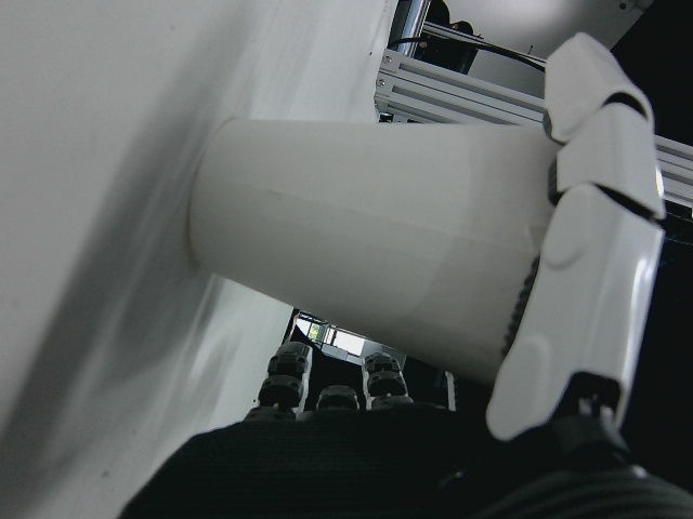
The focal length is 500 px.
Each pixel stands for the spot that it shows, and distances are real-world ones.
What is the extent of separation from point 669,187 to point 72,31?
2.189ft

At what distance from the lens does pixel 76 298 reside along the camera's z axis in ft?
0.355

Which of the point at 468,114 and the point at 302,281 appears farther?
the point at 468,114

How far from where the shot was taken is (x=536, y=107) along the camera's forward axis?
0.586 metres

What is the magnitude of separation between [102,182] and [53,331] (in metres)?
0.033

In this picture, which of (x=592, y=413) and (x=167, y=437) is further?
(x=167, y=437)

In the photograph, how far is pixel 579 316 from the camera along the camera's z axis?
77 mm

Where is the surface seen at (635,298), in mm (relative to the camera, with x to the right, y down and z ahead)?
(44, 6, 77)

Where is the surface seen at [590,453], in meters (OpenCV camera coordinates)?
(0.034, 0.026, 0.069)

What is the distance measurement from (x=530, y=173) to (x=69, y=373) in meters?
0.117

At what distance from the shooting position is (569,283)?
0.079 metres

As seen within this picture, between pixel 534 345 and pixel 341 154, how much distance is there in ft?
0.265

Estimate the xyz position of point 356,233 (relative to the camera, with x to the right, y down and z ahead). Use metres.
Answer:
(0.002, -0.008, 0.132)

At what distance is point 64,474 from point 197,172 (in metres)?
0.090

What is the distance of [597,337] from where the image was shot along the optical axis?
0.075m

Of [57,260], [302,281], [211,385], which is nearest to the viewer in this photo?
[57,260]

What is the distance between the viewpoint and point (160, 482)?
0.086 metres

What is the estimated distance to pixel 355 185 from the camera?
5.27 inches

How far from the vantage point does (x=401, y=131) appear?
142 mm

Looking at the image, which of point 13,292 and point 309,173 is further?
point 309,173

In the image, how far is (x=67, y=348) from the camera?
11.1 cm

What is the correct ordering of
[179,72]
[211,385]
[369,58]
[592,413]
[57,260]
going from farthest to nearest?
[369,58], [211,385], [179,72], [57,260], [592,413]

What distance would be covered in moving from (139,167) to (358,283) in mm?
62
